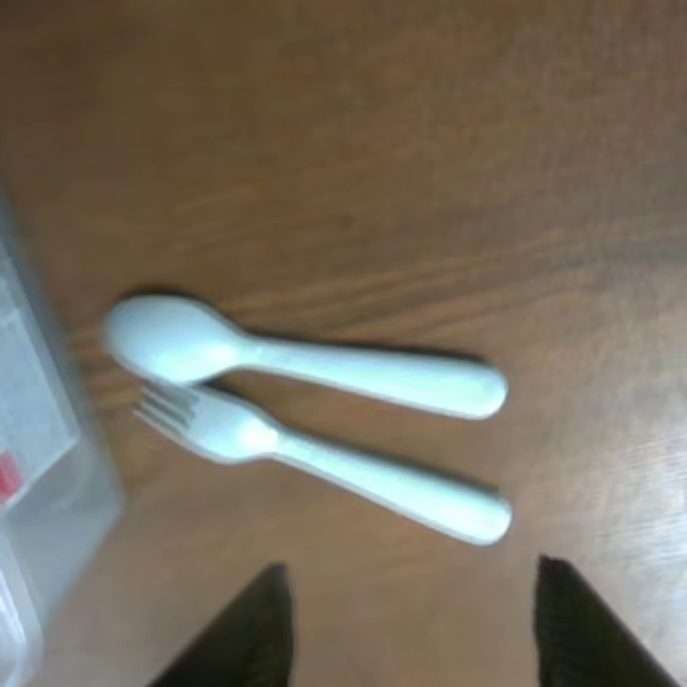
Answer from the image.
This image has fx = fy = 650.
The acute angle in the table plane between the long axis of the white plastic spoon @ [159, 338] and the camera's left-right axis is 11 degrees.
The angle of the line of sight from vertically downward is 15 degrees.
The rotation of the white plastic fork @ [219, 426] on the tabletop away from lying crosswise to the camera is 19 degrees.
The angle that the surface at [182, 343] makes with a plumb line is 85 degrees.
